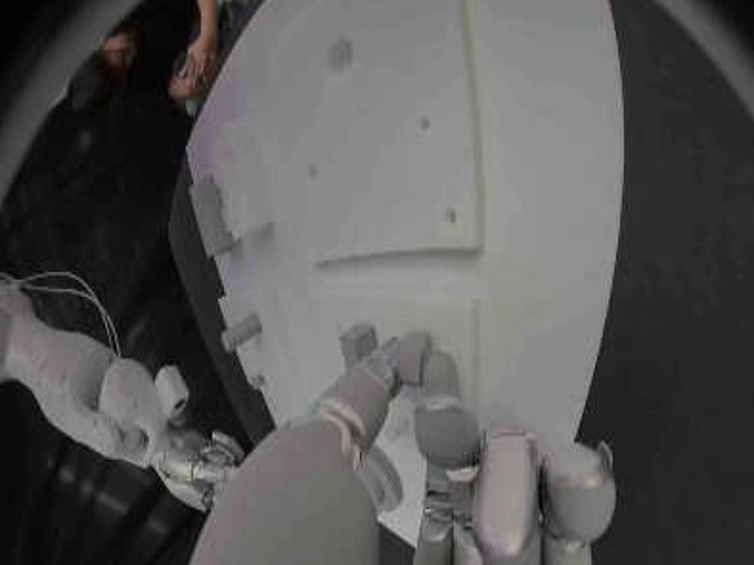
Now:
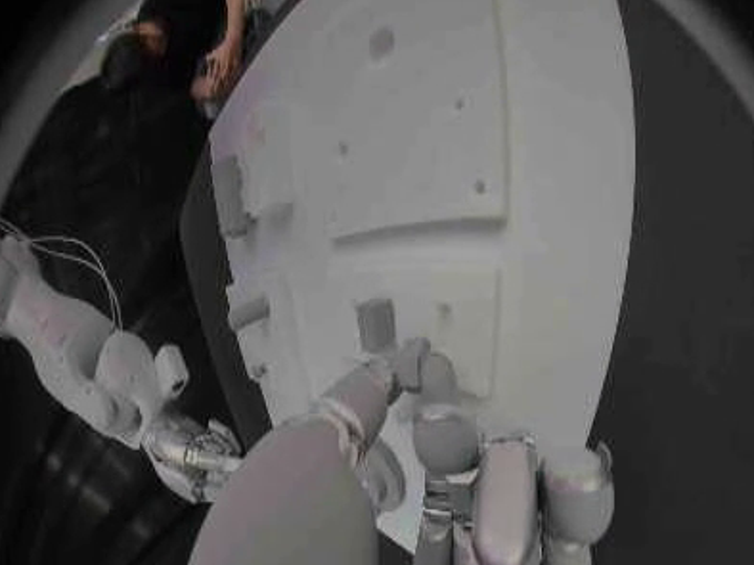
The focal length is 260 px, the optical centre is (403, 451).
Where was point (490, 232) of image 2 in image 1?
[466, 258]
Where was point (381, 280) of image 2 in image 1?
[362, 306]
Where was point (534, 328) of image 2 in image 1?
[512, 353]
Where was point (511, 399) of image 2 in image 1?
[493, 417]
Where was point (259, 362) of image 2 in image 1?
[257, 373]
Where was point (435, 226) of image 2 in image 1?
[410, 251]
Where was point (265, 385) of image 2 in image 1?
[265, 392]
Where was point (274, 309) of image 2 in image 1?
[266, 327]
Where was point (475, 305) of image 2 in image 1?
[452, 334]
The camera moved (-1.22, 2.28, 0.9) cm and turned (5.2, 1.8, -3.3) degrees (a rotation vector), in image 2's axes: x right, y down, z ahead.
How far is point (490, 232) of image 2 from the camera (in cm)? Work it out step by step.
Match in image 1: (466, 258)
Lens distortion: too large to triangulate
Depth ≈ 10.0 cm
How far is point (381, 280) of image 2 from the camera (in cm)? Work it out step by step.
Match in image 1: (362, 306)
Lens distortion: too large to triangulate
Depth ≈ 13.6 cm
